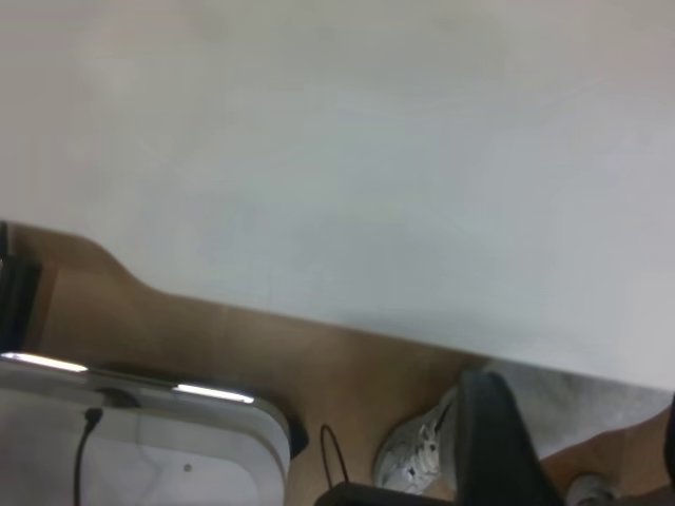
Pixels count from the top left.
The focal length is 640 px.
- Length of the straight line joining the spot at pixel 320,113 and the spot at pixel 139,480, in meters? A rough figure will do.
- 0.57 m.
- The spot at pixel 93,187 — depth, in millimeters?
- 416 mm.
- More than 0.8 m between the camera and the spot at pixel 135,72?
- No.
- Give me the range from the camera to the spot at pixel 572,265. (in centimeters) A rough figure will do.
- 43 cm.
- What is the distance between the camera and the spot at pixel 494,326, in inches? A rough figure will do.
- 17 in.
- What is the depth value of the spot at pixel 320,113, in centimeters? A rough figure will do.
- 43 cm.
